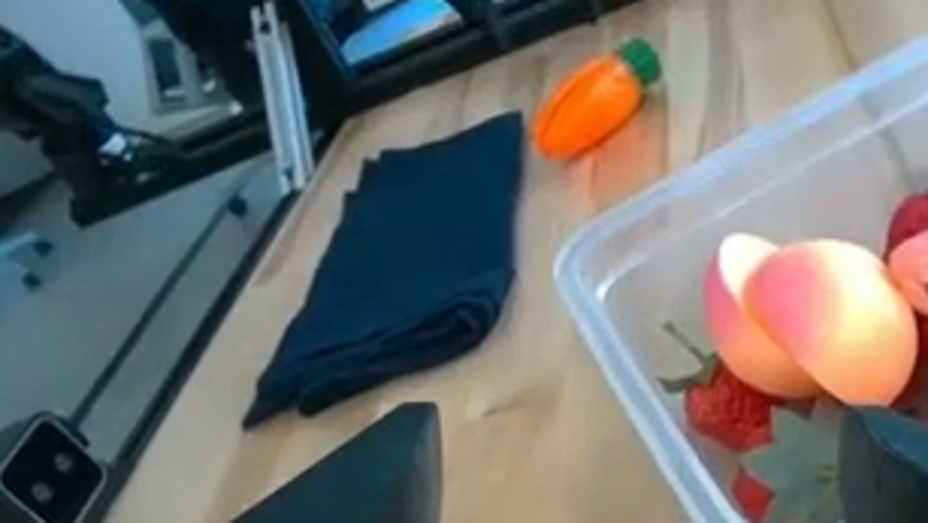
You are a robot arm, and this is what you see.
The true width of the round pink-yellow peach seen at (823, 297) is 46 millimeters.
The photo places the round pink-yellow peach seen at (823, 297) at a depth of 249 millimeters.
